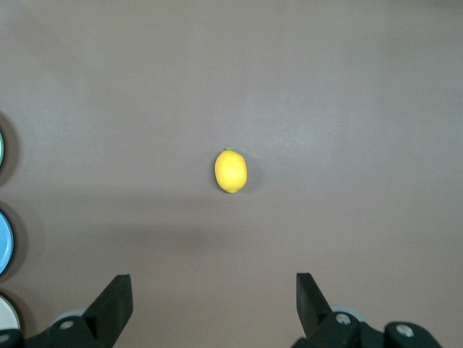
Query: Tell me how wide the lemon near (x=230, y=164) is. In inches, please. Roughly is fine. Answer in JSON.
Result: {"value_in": 3}
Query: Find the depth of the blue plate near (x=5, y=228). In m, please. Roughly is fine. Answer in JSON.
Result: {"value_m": 0.60}
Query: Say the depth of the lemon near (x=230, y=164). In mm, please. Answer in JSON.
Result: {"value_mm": 537}
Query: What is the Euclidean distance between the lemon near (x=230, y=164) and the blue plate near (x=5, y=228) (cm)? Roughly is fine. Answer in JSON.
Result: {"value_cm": 51}
